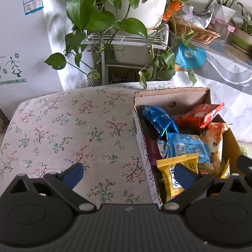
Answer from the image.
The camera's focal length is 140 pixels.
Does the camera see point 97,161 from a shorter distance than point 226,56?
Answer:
Yes
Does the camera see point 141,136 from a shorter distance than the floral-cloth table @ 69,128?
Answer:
Yes
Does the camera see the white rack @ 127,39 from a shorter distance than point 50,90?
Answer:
Yes
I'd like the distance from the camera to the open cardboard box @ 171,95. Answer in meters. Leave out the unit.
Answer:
0.300
